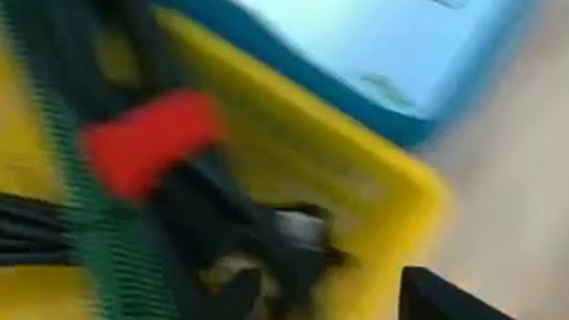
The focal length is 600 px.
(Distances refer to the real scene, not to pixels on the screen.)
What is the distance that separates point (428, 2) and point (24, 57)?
0.139 meters

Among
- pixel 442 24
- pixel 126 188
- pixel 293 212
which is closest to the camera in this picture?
pixel 126 188

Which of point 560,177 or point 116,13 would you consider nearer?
point 116,13

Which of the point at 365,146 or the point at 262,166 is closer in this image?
the point at 365,146

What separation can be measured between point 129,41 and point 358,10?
0.288 feet

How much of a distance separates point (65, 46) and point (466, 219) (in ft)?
0.480

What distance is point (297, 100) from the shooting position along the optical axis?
16.6 cm

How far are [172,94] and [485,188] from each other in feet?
0.414

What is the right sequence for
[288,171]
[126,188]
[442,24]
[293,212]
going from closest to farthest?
[126,188]
[293,212]
[288,171]
[442,24]

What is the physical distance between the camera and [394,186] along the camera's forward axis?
0.542 ft

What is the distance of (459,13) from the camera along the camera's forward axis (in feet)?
0.734

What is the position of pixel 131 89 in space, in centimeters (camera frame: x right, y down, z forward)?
(-3.9, -1.8, 15.4)

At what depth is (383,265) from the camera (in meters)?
0.152

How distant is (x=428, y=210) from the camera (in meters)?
0.155

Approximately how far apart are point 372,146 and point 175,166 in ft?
0.172

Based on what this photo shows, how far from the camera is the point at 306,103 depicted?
0.165 meters

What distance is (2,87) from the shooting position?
0.201m

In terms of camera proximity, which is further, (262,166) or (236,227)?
(262,166)

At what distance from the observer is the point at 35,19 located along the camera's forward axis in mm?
157

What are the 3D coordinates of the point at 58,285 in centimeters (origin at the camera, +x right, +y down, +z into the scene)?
(-7.3, 4.1, 19.1)

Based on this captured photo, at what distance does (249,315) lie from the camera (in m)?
0.083

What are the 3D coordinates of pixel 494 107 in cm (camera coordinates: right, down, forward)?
(8.2, -2.0, 23.5)

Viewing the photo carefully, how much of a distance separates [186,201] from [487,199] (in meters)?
0.122
